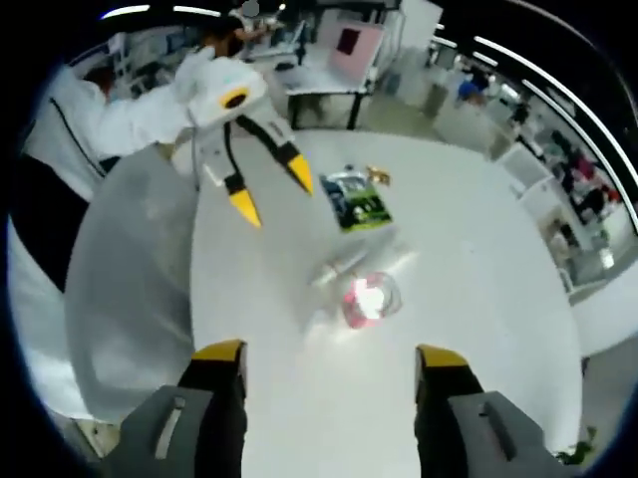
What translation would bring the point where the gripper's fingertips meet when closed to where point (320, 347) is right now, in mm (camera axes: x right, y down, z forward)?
(-28, 90, 162)

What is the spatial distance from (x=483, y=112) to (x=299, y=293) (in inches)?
117.09

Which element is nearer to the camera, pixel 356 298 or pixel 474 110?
pixel 356 298

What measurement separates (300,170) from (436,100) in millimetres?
3582

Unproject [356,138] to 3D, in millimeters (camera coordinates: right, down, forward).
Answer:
(77, -344, 597)

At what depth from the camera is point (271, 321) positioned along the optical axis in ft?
0.975

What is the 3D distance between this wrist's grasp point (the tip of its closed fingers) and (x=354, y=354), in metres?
0.195

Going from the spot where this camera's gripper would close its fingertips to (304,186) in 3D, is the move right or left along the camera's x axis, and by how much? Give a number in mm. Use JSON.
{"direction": "left", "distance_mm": 43}

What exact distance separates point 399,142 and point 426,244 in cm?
41.8

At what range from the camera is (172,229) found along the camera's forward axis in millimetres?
318

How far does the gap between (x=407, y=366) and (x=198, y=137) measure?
42.7 cm

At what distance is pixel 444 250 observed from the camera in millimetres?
423

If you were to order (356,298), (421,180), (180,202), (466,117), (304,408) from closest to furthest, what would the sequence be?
1. (356,298)
2. (304,408)
3. (180,202)
4. (421,180)
5. (466,117)

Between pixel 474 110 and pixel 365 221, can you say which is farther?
pixel 474 110

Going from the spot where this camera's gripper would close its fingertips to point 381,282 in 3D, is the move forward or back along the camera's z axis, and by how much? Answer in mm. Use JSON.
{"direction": "forward", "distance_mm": 50}

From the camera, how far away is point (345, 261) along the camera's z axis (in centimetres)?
34.0

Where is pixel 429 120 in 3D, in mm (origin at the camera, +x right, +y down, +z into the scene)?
(1552, -2043, 2672)

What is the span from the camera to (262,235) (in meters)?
0.370

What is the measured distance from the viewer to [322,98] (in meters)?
1.731

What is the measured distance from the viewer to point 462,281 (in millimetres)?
391

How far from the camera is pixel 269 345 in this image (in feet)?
0.913

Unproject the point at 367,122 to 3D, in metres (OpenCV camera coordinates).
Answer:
(0.417, -1.479, 2.149)

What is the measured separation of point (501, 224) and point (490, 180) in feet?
0.908

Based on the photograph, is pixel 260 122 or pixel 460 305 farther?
pixel 460 305

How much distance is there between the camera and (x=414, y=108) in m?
2.822

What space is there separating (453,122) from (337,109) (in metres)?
1.596

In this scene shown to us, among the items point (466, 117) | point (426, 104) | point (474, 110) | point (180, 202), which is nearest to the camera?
point (180, 202)
